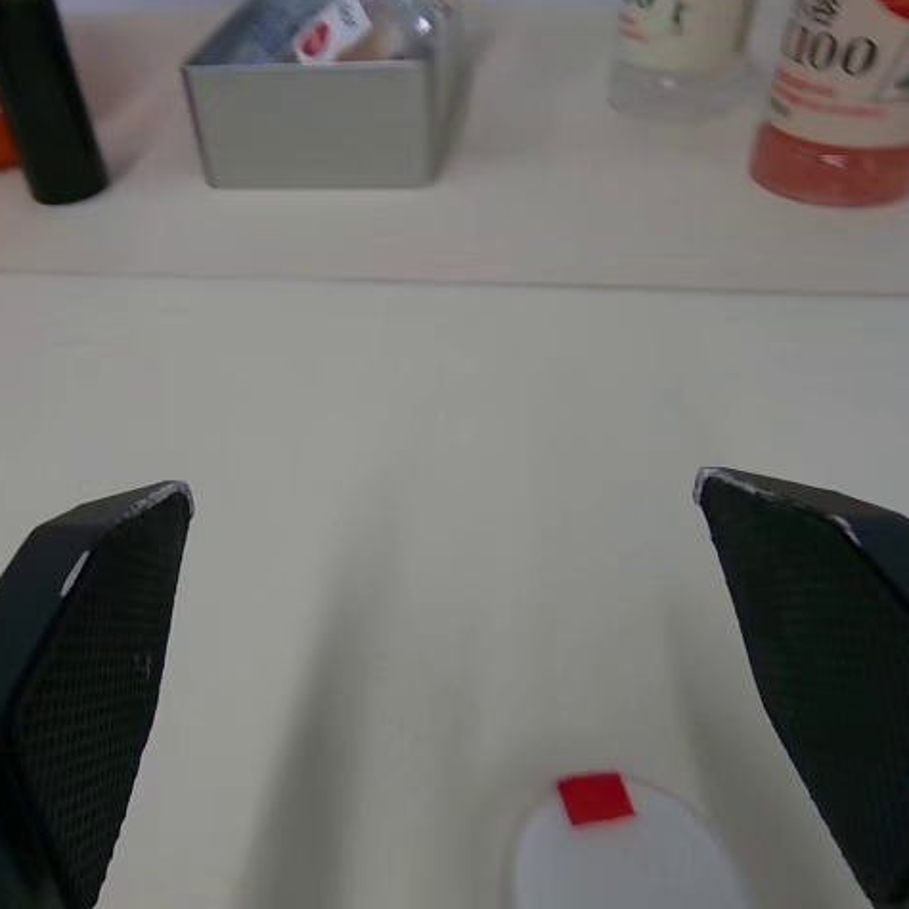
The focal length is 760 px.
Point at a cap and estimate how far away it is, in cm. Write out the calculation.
Location: (620, 854)
Endpoints: (519, 840), (720, 840)
Apparent span = 720 - 519 = 201 px
Actual span ≈ 3.2 cm
Distance = focal length * actual span / apparent span = 760 * 3.2 / 201 = 12.1 cm
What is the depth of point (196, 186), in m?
0.346
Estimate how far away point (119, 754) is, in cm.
7.4
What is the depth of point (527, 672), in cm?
15.3
